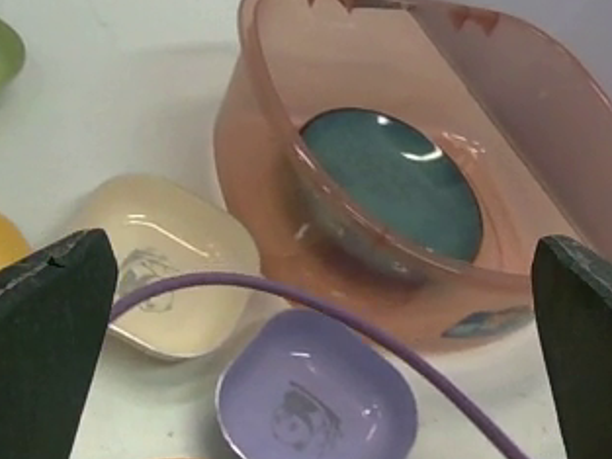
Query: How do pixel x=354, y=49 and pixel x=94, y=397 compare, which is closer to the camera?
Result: Pixel x=94, y=397
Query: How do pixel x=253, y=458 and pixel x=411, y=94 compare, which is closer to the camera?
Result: Pixel x=253, y=458
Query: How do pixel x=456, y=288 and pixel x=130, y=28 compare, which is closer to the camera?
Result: Pixel x=456, y=288
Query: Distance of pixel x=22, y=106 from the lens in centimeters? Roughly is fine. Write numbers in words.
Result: Sixty-six centimetres
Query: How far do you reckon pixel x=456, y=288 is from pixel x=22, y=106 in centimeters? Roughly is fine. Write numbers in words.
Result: Thirty-nine centimetres
